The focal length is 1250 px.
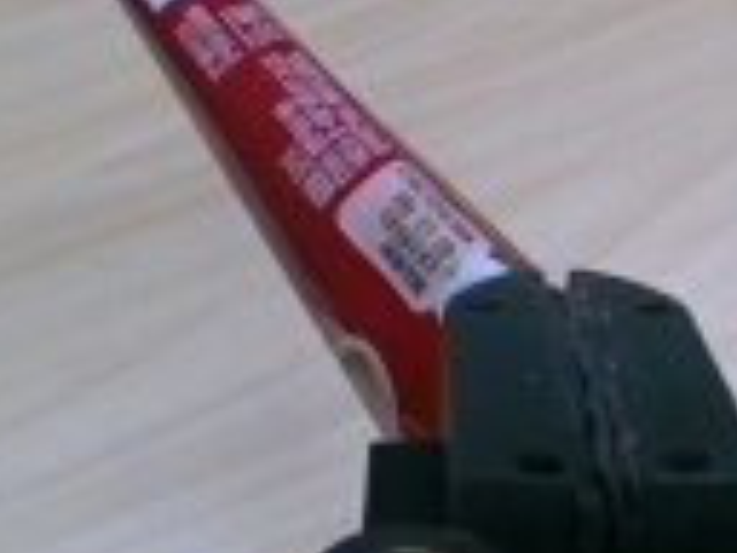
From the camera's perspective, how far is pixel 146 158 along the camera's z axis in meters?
0.276

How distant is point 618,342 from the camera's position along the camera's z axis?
97 millimetres

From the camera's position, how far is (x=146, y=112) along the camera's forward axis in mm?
285

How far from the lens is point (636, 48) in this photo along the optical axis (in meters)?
0.289

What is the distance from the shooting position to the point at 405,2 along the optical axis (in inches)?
12.01

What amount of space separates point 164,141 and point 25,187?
0.031m

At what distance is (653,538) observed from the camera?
7.8 centimetres

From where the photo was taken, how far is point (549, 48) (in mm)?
291

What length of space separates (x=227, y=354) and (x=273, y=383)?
0.038 ft

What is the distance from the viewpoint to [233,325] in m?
0.244

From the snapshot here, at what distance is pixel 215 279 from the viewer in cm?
25.2

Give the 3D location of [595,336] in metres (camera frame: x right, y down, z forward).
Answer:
(0.018, 0.005, 0.099)

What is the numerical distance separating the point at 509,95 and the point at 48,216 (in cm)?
10.3

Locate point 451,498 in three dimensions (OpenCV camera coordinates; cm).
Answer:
(0.5, 1.4, 8.0)

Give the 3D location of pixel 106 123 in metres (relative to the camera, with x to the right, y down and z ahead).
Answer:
(-0.058, -0.034, 0.285)

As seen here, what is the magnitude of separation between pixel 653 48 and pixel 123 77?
123 mm

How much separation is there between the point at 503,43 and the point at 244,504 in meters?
0.132
